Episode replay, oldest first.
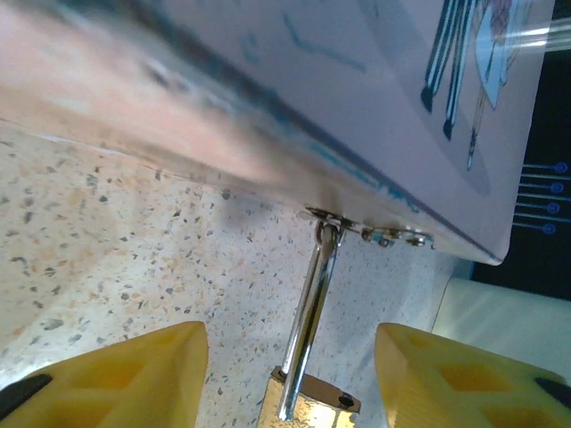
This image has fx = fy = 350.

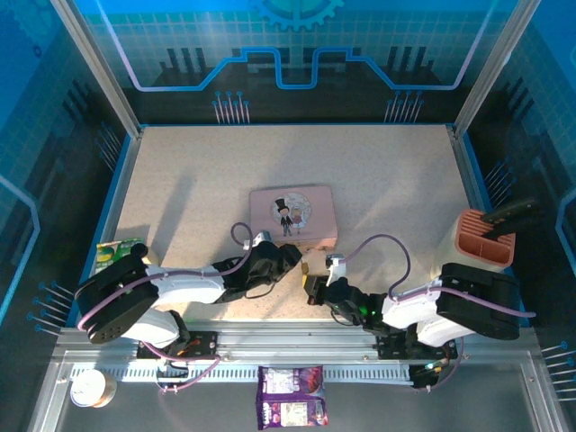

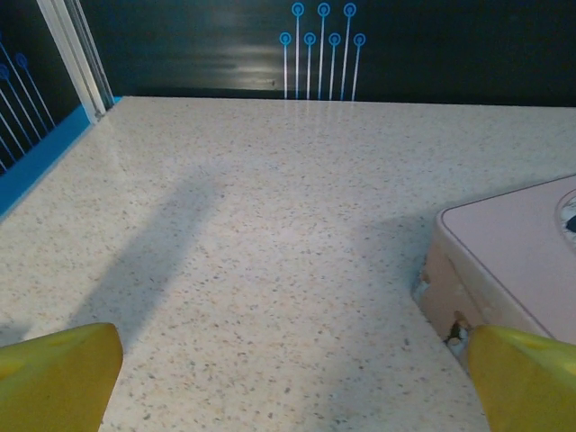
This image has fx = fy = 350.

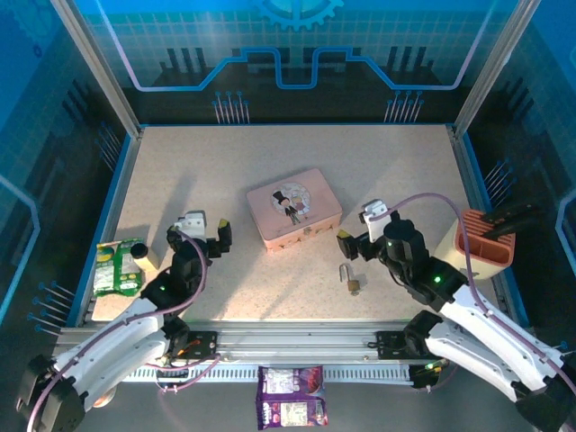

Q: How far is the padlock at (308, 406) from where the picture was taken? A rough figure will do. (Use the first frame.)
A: About 0.10 meters
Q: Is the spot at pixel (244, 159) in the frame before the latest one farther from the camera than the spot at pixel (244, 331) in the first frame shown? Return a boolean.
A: True
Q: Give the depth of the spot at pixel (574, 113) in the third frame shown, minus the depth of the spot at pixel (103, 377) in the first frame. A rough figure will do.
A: 0.45 meters
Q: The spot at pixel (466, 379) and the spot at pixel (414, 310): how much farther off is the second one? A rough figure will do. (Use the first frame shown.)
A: About 0.29 meters
